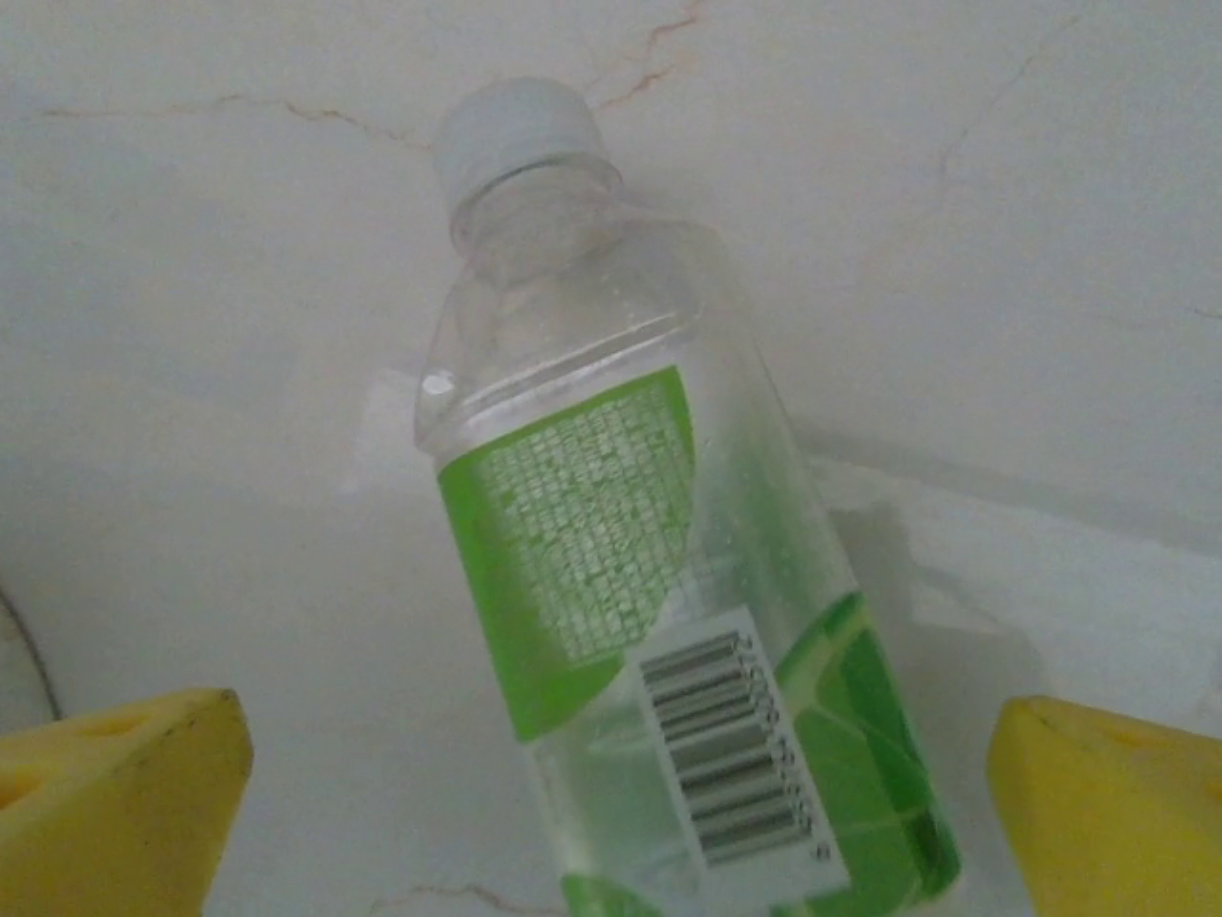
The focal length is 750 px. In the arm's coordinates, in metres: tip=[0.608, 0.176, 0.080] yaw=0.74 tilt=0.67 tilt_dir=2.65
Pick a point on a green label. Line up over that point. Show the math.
Green label: pixel (569, 511)
Spot straight below the gripper: (618, 726)
Error right in the picture ≈ -0.007 m
Error up in the picture ≈ 0.027 m
Picture right, in the arm's axes = (cos(yaw), sin(yaw)) = (cos(0.74), sin(0.74)) = (0.738, 0.674)
Picture up, in the arm's axes = (-sin(yaw), cos(yaw)) = (-0.674, 0.738)
Move = error right * picture right + error up * picture up = -0.007 * (0.738, 0.674) + 0.027 * (-0.674, 0.738) = (-0.023, 0.015) m
Goal = tip + move = (0.608, 0.176) + (-0.023, 0.015) = (0.585, 0.191) m
Length of the move = sqrt((-0.023)^2 + 0.015^2) = 0.027 m
Lined up before the move (within 0.02 m)? 0.027 >= 0.02, so no
